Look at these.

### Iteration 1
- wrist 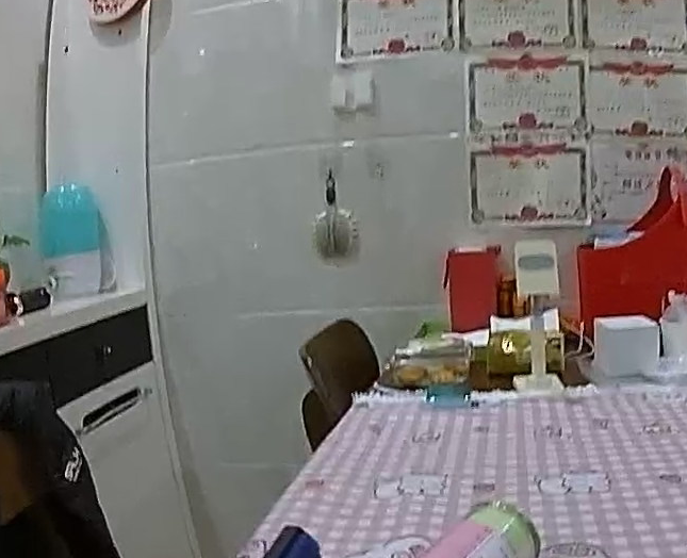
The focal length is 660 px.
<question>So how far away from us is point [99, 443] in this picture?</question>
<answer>141 centimeters</answer>

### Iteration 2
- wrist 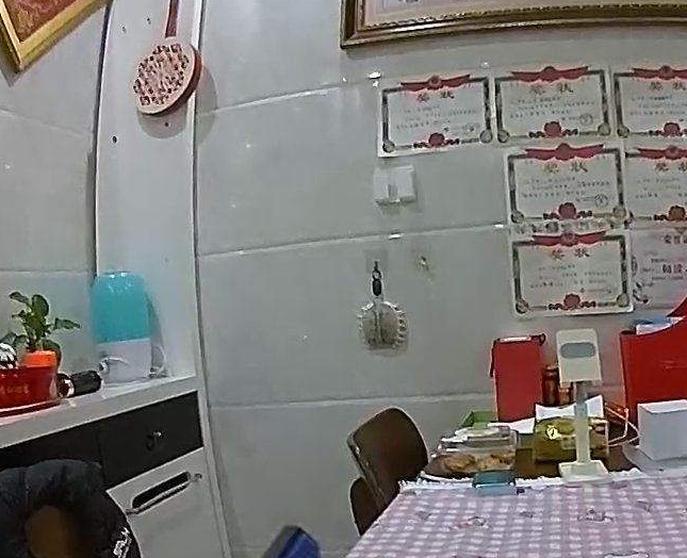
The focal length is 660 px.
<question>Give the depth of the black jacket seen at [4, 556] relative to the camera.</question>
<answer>83 centimeters</answer>
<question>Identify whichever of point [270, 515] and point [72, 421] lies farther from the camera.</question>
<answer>point [270, 515]</answer>

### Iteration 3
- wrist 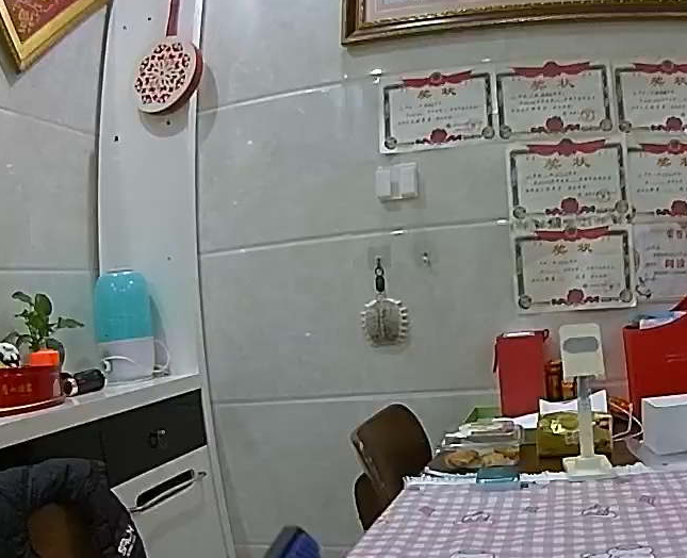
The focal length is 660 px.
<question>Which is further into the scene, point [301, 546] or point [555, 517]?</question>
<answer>point [555, 517]</answer>
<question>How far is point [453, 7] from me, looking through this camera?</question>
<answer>153 centimeters</answer>
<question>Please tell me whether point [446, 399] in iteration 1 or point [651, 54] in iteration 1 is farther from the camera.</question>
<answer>point [651, 54] in iteration 1</answer>
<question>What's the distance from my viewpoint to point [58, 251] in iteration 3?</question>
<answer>167 centimeters</answer>
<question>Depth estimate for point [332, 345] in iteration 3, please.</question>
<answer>161 centimeters</answer>
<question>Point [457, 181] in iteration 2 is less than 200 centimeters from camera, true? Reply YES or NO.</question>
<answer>YES</answer>
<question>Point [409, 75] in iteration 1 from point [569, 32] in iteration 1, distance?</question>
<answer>38 centimeters</answer>
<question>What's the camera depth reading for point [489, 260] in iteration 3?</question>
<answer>149 centimeters</answer>
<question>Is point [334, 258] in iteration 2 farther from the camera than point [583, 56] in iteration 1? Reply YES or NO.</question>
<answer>YES</answer>
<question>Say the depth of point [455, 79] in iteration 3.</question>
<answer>153 centimeters</answer>
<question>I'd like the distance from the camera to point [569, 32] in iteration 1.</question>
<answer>137 centimeters</answer>
